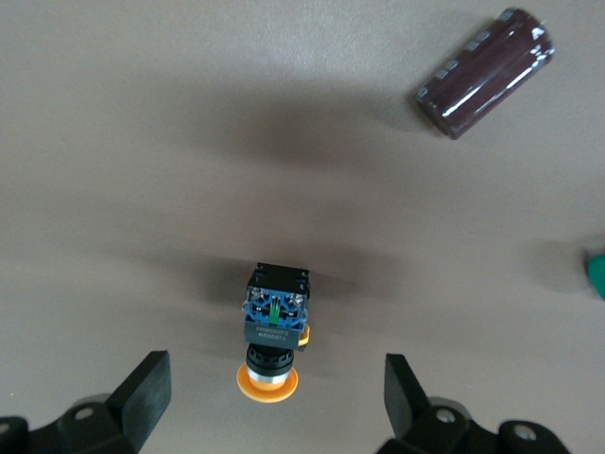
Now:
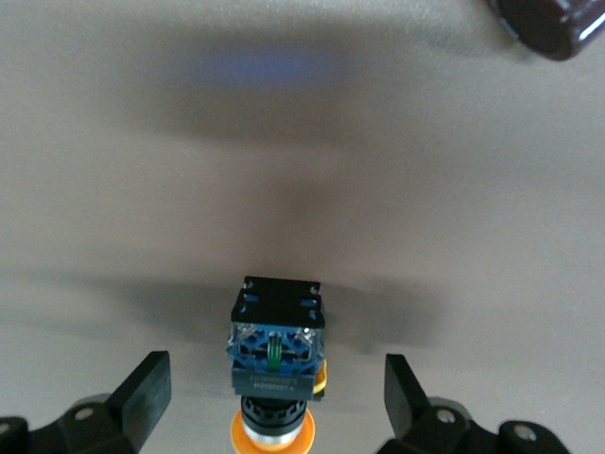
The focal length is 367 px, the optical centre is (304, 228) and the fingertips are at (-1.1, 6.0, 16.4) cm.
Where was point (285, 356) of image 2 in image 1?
[281, 314]
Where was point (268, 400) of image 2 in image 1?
[267, 348]
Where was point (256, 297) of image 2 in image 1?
[265, 274]
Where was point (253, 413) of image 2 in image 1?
[256, 358]
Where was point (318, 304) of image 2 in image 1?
[306, 282]
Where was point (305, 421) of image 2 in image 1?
[291, 373]
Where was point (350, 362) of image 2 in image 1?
[326, 333]
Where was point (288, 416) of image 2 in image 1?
[280, 362]
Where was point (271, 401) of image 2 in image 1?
[269, 349]
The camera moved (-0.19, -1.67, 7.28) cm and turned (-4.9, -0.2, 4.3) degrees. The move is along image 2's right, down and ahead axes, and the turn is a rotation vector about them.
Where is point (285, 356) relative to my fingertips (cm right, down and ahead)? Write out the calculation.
Match in image 1: (281, 314)
Lens distortion: small
Corrected for the turn = (281, 314) rotated by (4.9, 0.2, -4.3) degrees = (288, 283)
Disparity in y = 283 - 356 = -73 px
Pixels from centre = 283 - 228 = 55 px
Depth = (focal length · move down - pixels from centre · move ahead) / disparity = (367 · (-1.67) - 55 · 7.28) / (-73) = (-612.89 - 400.4) / (-73) = -1013.29 / (-73) = 13.9 cm
Right of the camera = (x - centre x) · depth / focal length = (285 - 304) · 13.9 / 367 = -0.7 cm
Down from the camera = (y - centre y) · depth / focal length = (356 - 228) · 13.9 / 367 = 4.8 cm
From the fingertips = (right, down, depth) - fingertips = (-0.7, 4.8, 13.9) - (-1.1, 6.0, 16.4) = (0.4, -1.2, -2.5) cm
If I closed now, would that point be between the fingertips? maybe
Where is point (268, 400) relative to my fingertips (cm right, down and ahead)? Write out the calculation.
Match in image 1: (267, 348)
Lens distortion: small
Corrected for the turn = (267, 348) rotated by (4.9, 0.2, -4.3) degrees = (277, 316)
Disparity in y = 316 - 400 = -84 px
Pixels from centre = 316 - 228 = 88 px
Depth = (focal length · move down - pixels from centre · move ahead) / disparity = (367 · (-1.67) - 88 · 7.28) / (-84) = (-612.89 - 640.64) / (-84) = -1253.53 / (-84) = 14.9 cm
Right of the camera = (x - centre x) · depth / focal length = (268 - 304) · 14.9 / 367 = -1.5 cm
Down from the camera = (y - centre y) · depth / focal length = (400 - 228) · 14.9 / 367 = 7.0 cm
From the fingertips = (right, down, depth) - fingertips = (-1.5, 7.0, 14.9) - (-1.1, 6.0, 16.4) = (-0.4, 1.0, -1.5) cm
If I closed now, would that point be between the fingertips? yes
